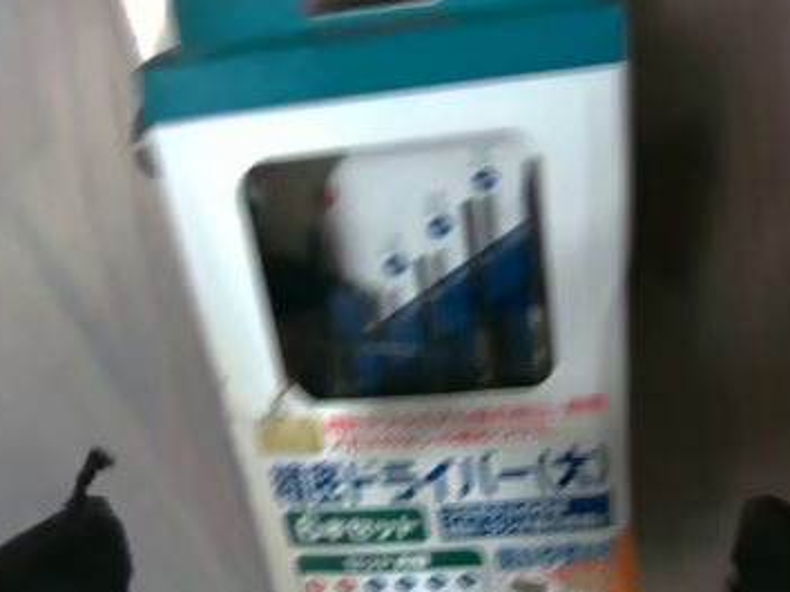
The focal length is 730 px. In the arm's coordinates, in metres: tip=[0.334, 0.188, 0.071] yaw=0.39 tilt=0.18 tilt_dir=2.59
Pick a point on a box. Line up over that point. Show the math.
Box: pixel (389, 164)
Going straight down, the gripper lands at: (446, 428)
Offset right in the picture ≈ -0.010 m
Offset up in the picture ≈ 0.047 m
Picture right, in the arm's axes = (cos(yaw), sin(yaw)) = (cos(0.39), sin(0.39)) = (0.925, 0.380)
Picture up, in the arm's axes = (-sin(yaw), cos(yaw)) = (-0.380, 0.925)
Move = offset right × picture right + offset up × picture up = -0.010 × (0.925, 0.380) + 0.047 × (-0.380, 0.925) = (-0.027, 0.040) m
Target = tip + move = (0.334, 0.188) + (-0.027, 0.040) = (0.307, 0.228) m
Length of the move = √((-0.027)² + 0.040²) = 0.048 m
Lined up before the move (within 0.02 m)? 0.048 ≥ 0.02, so no
